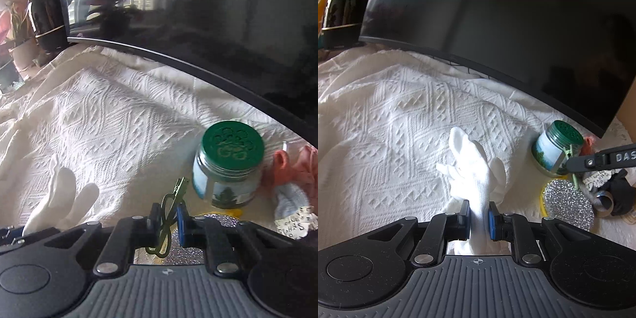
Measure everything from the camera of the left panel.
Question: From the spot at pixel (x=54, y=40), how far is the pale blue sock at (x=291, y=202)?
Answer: 0.790m.

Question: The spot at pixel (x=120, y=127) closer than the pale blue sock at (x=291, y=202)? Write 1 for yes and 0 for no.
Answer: 0

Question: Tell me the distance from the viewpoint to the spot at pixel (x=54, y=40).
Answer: 0.563m.

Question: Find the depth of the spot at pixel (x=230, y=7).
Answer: 0.158m.

